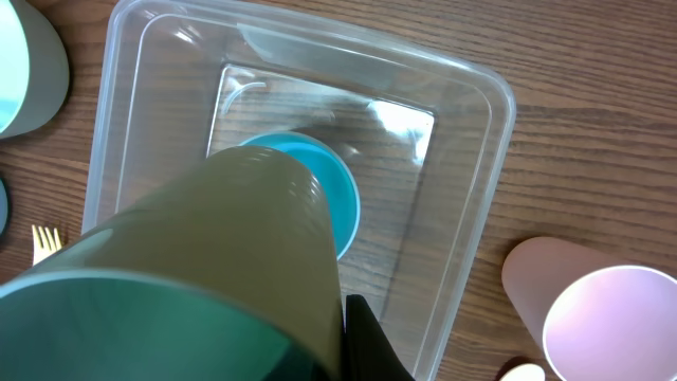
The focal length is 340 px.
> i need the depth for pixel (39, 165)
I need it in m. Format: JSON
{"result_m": 0.268}
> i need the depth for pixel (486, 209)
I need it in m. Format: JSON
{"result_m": 0.155}
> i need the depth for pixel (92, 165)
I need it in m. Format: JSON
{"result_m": 0.161}
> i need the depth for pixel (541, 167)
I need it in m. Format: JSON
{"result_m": 0.244}
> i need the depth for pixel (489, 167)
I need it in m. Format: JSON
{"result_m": 0.153}
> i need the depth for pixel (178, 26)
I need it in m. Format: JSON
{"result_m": 0.166}
